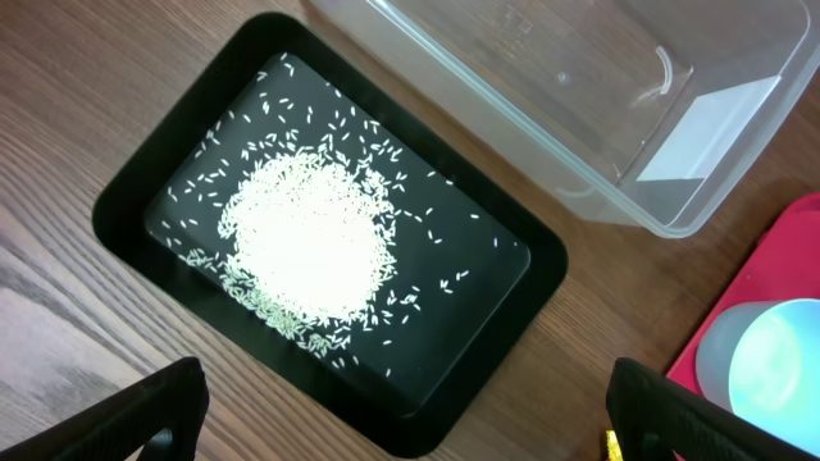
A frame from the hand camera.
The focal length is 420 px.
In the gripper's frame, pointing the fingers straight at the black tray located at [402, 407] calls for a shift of 0.6 centimetres to the left and 18.6 centimetres down.
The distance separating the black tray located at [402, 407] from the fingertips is 24.0 centimetres.
